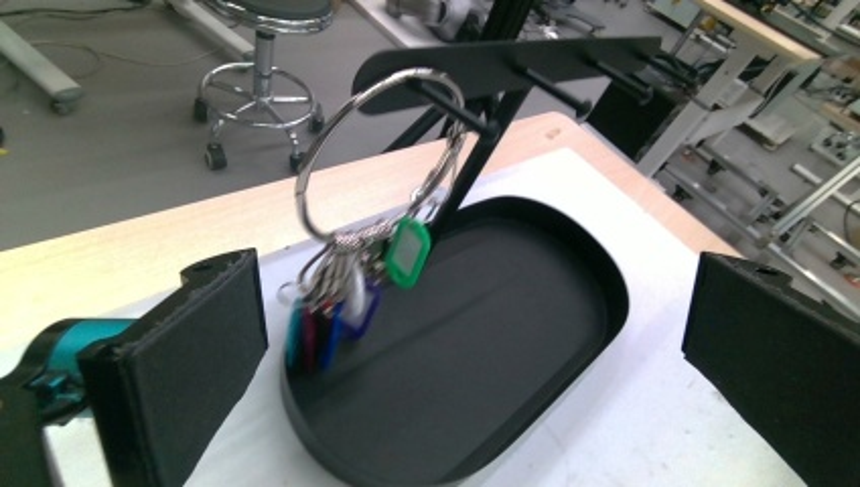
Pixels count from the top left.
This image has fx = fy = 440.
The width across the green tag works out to 19 millimetres.
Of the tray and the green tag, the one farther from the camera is the tray.
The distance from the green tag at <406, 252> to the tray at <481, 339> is 127 millimetres.
